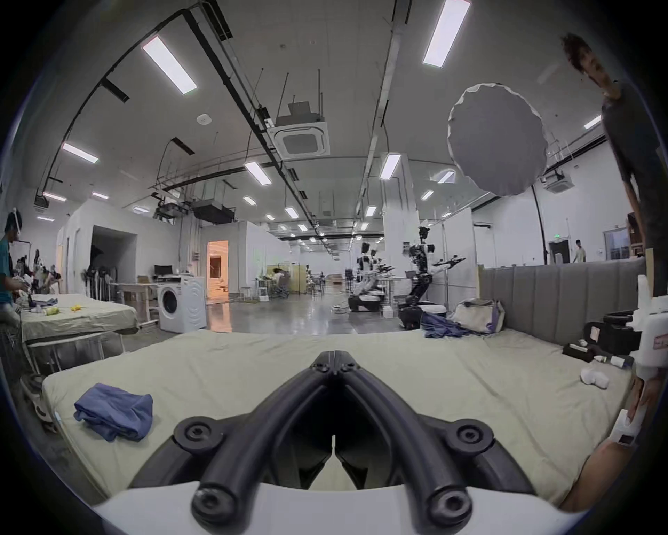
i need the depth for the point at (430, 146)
roughly 5415 millimeters
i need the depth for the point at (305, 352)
roughly 847 millimeters
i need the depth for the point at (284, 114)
roughly 4377 millimeters
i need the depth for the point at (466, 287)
roughly 2705 millimeters
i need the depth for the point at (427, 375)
roughly 554 millimeters
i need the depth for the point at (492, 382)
roughly 408 millimeters
